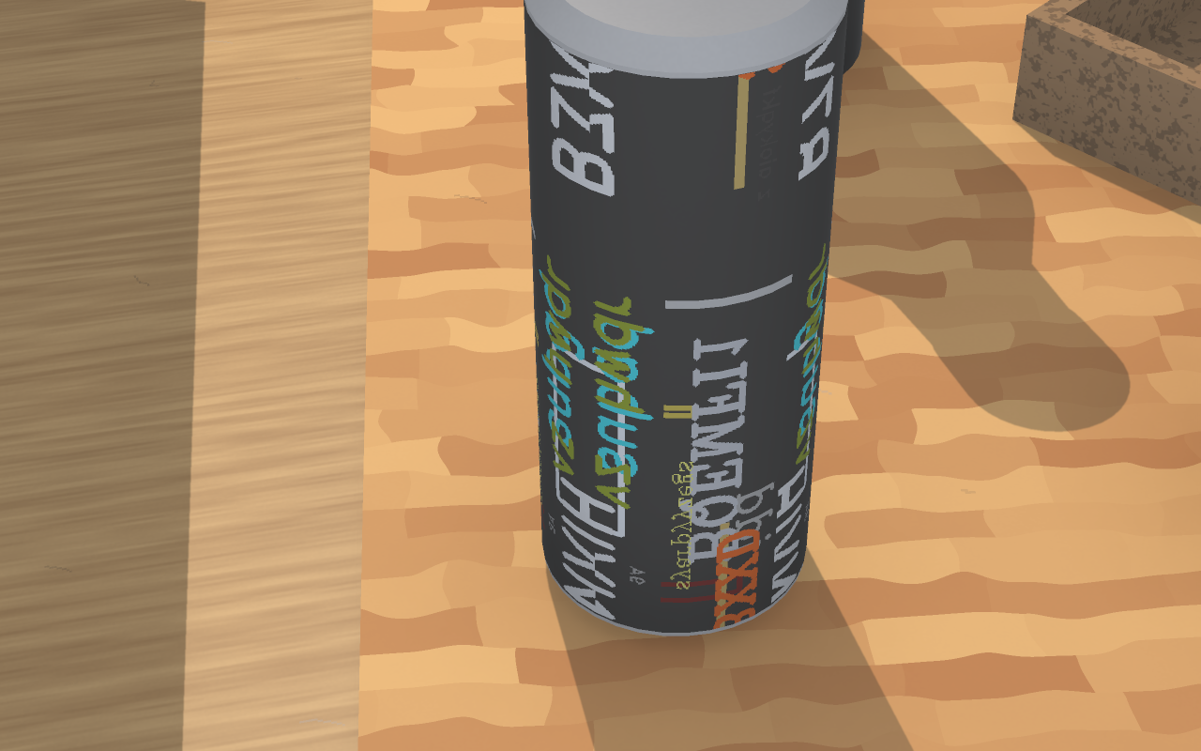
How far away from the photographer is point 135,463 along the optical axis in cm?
45.5

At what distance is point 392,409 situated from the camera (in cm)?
46.7

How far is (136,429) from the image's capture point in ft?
1.52

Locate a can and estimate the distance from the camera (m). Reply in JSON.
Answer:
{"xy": [679, 297], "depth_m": 0.357}

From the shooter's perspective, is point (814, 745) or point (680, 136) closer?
point (680, 136)

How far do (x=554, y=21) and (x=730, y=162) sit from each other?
3.6 centimetres

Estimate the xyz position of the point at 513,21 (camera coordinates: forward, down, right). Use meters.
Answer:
(0.594, -0.099, -0.024)

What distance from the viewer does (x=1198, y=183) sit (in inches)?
20.51

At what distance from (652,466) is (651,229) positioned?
0.05 meters

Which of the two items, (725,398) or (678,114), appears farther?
(725,398)

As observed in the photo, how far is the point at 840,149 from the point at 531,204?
188 mm

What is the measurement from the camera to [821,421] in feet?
1.52

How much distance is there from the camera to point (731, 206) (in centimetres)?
34.6

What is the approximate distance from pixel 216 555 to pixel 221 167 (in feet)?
0.46

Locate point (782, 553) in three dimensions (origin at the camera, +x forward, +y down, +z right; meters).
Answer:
(0.408, 0.034, 0.035)

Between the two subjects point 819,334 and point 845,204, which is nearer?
point 819,334

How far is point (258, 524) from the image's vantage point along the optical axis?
44.1 centimetres

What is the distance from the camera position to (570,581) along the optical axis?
414mm
